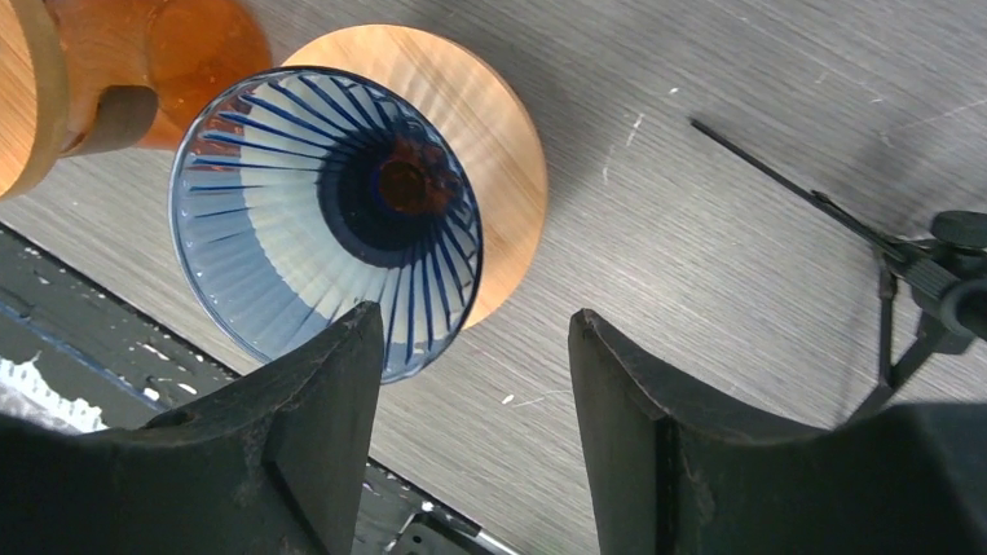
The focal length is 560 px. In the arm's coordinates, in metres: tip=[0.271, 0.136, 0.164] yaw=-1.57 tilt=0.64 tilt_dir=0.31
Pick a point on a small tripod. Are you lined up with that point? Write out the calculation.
Small tripod: pixel (966, 282)
Going straight down, the gripper lands at: (513, 258)
Offset right in the image ≈ 0.156 m
Offset up in the image ≈ -0.005 m
Image right, in the arm's axes = (cos(yaw), sin(yaw)) = (cos(-1.57), sin(-1.57)) = (0.001, -1.000)
Image up, in the arm's axes = (-sin(yaw), cos(yaw)) = (1.000, 0.001)
Move = offset right × image right + offset up × image up = 0.156 × (0.001, -1.000) + (-0.005) × (1.000, 0.001) = (-0.005, -0.156) m
Target = tip + move = (0.271, 0.136) + (-0.005, -0.156) = (0.266, -0.020) m
Distance to move = √((-0.005)² + (-0.156)²) = 0.156 m
Lined up (within 0.02 m)? 0.156 ≥ 0.02, so no
